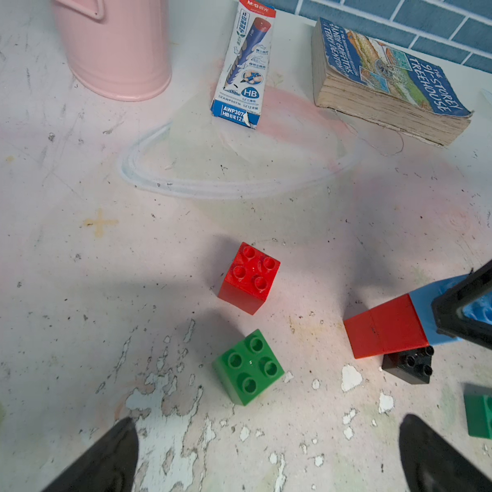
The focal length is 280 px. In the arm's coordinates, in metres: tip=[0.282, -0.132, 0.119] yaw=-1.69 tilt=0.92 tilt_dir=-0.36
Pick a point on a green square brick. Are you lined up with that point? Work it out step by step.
Green square brick: pixel (248, 367)
Going straight down, the gripper lands at: (219, 406)
Offset right in the image ≈ 0.011 m
Offset up in the image ≈ 0.021 m
Image right, in the arm's axes = (cos(yaw), sin(yaw)) = (cos(-1.69), sin(-1.69)) = (-0.119, -0.993)
Image up, in the arm's axes = (-sin(yaw), cos(yaw)) = (0.993, -0.119)
Move = offset right × image right + offset up × image up = 0.011 × (-0.119, -0.993) + 0.021 × (0.993, -0.119) = (0.020, -0.013) m
Target = tip + move = (0.282, -0.132) + (0.020, -0.013) = (0.302, -0.145) m
Length of the move = √(0.020² + (-0.013)²) = 0.024 m
Lined up (within 0.02 m)? 0.024 ≥ 0.02, so no
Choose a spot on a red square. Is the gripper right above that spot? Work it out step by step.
Red square: pixel (248, 281)
Going straight down, the gripper lands at: (219, 406)
Offset right in the image ≈ 0.008 m
Offset up in the image ≈ 0.075 m
Image right, in the arm's axes = (cos(yaw), sin(yaw)) = (cos(-1.69), sin(-1.69)) = (-0.119, -0.993)
Image up, in the arm's axes = (-sin(yaw), cos(yaw)) = (0.993, -0.119)
Move = offset right × image right + offset up × image up = 0.008 × (-0.119, -0.993) + 0.075 × (0.993, -0.119) = (0.074, -0.017) m
Target = tip + move = (0.282, -0.132) + (0.074, -0.017) = (0.356, -0.149) m
Length of the move = √(0.074² + (-0.017)²) = 0.076 m
Lined up (within 0.02 m)? 0.076 ≥ 0.02, so no
